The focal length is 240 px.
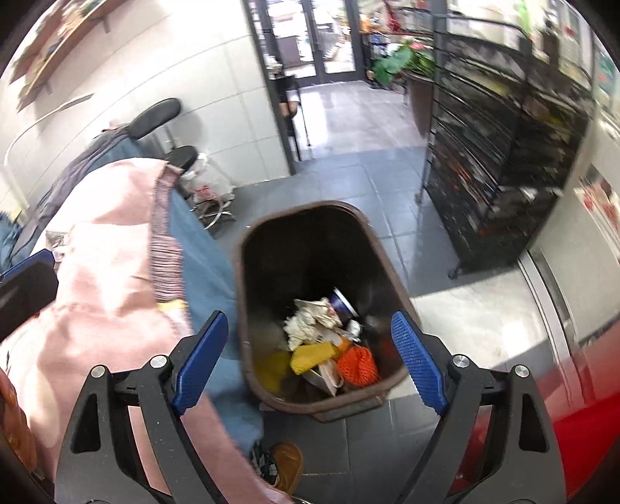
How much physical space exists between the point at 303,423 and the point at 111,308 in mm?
699

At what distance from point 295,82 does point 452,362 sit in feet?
5.918

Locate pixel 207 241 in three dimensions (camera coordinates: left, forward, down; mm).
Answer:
(240, 514, -23)

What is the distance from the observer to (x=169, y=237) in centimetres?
22.5

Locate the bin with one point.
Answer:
(248,271)

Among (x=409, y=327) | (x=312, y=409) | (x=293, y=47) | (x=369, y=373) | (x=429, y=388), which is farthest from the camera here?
(x=293, y=47)

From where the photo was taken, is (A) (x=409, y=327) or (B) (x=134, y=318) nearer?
(A) (x=409, y=327)

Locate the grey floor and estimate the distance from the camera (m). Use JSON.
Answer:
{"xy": [372, 182], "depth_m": 1.237}

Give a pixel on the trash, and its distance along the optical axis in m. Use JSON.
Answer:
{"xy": [329, 341], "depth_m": 0.479}

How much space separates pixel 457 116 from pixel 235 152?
1134mm

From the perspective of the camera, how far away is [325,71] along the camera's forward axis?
3.254m

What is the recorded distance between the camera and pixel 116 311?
138 millimetres

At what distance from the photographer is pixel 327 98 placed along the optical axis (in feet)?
9.244

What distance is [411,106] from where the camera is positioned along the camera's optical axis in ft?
5.144

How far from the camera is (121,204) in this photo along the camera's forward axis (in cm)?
22.5

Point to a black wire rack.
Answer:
(504,163)

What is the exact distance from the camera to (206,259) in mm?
469

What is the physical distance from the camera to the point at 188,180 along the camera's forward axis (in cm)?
107.8

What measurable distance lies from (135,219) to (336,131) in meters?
2.146

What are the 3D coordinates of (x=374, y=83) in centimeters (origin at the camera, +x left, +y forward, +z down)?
(-100.1, 302.2, -268.1)

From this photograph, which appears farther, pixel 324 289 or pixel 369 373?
pixel 324 289
